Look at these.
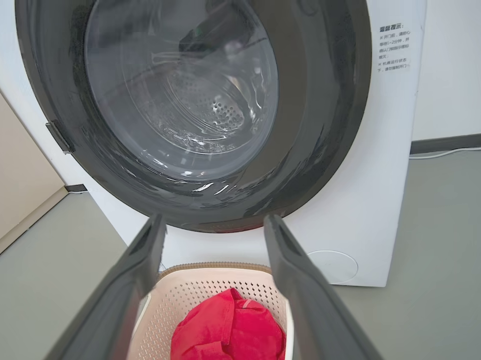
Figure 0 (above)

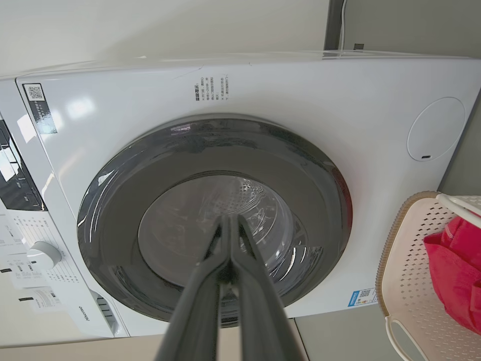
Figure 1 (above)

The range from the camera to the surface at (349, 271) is 58.4 centimeters.
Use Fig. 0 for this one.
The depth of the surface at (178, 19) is 34.9 centimeters.
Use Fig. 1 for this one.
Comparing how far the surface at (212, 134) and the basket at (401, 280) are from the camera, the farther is the basket at (401, 280).
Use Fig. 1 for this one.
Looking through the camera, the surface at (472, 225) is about 42.2 centimeters away.
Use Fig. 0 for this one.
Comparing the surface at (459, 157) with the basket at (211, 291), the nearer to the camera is the basket at (211, 291).
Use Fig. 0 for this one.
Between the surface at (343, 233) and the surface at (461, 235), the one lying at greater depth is the surface at (461, 235).
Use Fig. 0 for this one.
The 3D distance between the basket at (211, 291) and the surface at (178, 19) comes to 51.4 centimeters.
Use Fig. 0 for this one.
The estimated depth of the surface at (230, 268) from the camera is 50.4 centimeters.
